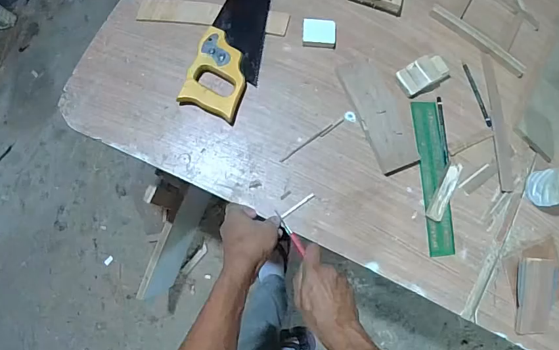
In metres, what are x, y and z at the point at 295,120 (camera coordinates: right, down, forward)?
(0.025, -0.085, 0.629)

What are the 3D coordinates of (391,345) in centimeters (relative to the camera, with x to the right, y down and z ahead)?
(39.1, 58.3, 128.0)

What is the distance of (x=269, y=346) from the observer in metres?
0.86

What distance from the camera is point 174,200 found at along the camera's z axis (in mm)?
986

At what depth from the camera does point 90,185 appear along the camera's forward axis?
1.39 meters

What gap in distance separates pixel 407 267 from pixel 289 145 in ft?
0.86

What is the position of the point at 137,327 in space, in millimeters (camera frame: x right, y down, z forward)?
(-509, 507, 1283)

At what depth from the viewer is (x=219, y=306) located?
425 mm

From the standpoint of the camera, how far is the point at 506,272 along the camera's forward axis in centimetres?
59.5

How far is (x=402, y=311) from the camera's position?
4.304 feet

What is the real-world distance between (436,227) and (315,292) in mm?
231

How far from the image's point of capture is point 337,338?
47.3cm

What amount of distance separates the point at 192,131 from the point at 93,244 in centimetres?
94.7

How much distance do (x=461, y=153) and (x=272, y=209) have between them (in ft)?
1.06

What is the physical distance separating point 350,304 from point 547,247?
400 millimetres

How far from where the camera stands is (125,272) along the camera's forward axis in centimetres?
132.0

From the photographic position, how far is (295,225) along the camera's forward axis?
598 mm
